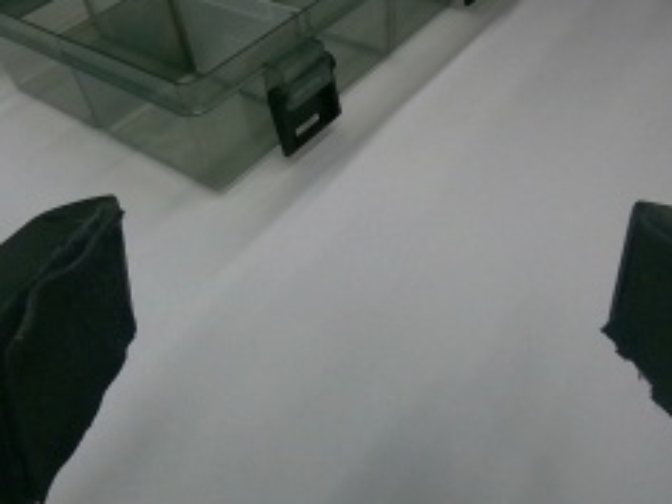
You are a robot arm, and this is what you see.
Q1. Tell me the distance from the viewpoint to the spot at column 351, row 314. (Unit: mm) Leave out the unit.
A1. 166

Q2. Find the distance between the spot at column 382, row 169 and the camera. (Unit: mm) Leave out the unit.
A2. 204

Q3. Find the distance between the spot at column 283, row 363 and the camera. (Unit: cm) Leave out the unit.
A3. 15.8

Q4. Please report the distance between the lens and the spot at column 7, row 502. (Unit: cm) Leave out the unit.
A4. 7.1

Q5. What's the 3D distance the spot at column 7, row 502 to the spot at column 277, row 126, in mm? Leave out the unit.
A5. 145

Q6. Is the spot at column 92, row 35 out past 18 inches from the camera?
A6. No.

